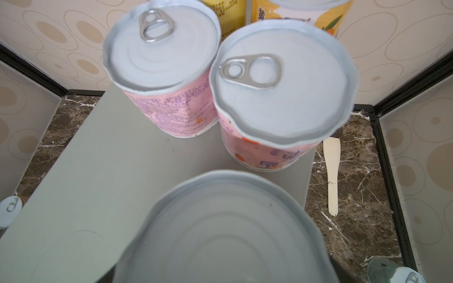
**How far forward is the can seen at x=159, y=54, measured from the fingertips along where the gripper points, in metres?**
Roughly 0.05 metres.

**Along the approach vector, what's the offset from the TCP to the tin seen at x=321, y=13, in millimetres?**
Roughly 62 millimetres.

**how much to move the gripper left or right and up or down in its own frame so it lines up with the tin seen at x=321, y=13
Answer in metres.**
0.06 metres to the right, 0.11 metres up.

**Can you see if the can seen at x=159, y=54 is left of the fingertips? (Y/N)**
Y.

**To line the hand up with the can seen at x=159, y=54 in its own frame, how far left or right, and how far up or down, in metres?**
0.04 metres to the left, 0.09 metres up.

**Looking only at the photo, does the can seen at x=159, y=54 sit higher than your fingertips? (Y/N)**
Y.

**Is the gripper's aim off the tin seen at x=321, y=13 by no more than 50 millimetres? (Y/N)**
N.

